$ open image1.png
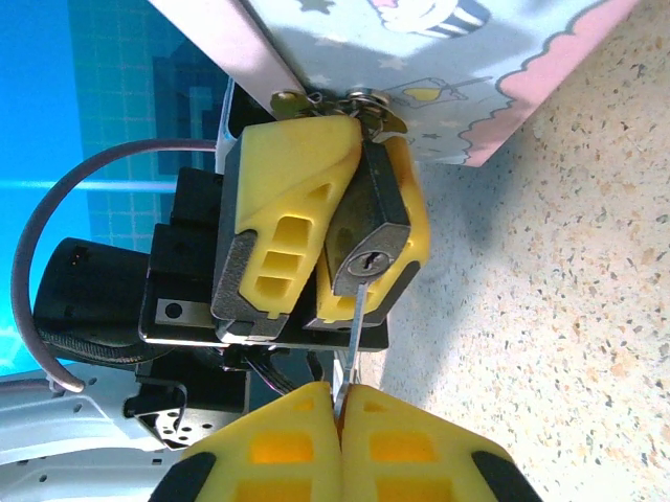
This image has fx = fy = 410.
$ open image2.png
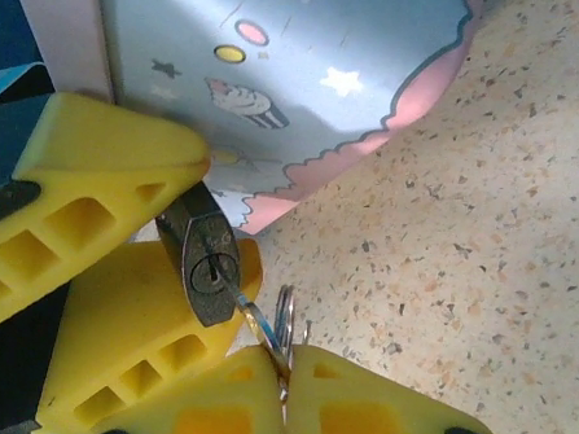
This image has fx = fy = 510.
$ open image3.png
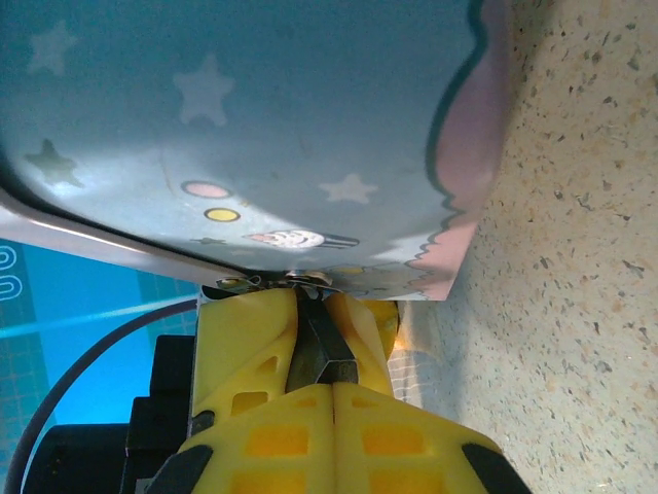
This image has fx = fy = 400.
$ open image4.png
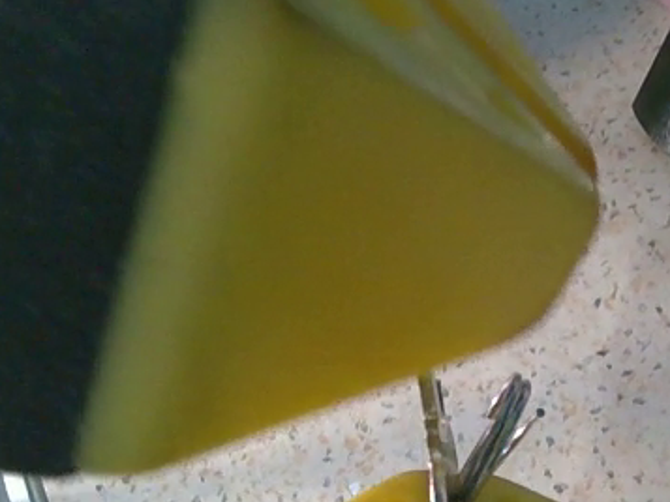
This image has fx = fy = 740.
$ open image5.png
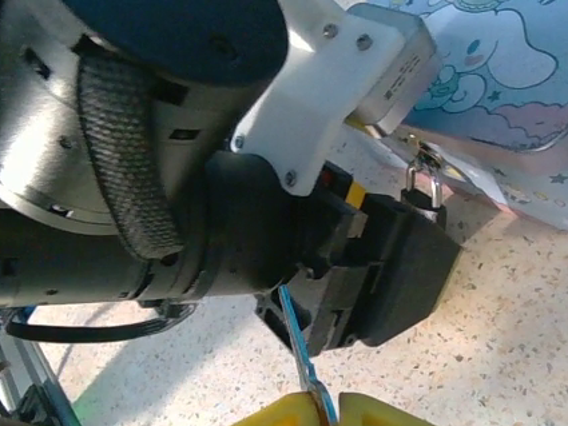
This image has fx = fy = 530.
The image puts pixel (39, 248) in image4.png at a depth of 5cm.
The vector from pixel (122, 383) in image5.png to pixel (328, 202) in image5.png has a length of 32cm.
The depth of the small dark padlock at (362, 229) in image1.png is 10cm.
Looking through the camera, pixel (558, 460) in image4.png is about 19cm away.
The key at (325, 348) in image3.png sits 10cm from the camera.
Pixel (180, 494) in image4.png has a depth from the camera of 25cm.
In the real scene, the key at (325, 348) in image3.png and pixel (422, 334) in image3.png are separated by 27cm, point to point.
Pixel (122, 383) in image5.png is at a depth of 43cm.
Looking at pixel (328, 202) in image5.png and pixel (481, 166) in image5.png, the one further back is pixel (481, 166) in image5.png.
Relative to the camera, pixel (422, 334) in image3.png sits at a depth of 35cm.
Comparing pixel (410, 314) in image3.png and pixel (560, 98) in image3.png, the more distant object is pixel (410, 314) in image3.png.
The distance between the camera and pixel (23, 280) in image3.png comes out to 71cm.
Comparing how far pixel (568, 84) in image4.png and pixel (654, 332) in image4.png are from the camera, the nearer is pixel (654, 332) in image4.png.
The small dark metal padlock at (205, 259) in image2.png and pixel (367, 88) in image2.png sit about 5cm from each other.
